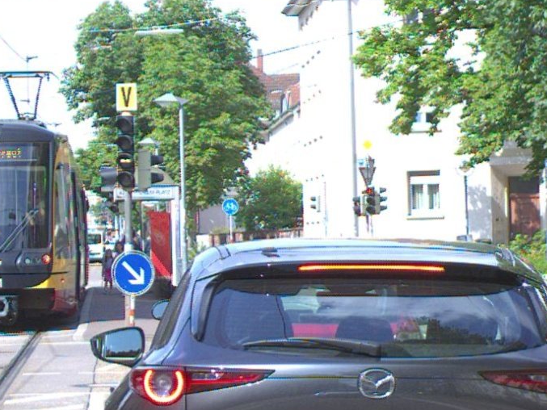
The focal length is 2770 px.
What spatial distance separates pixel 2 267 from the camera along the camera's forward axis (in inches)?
1699

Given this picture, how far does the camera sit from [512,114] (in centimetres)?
7693

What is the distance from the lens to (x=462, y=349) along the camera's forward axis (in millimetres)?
9393

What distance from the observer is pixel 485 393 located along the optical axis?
865cm

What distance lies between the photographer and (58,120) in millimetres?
47702
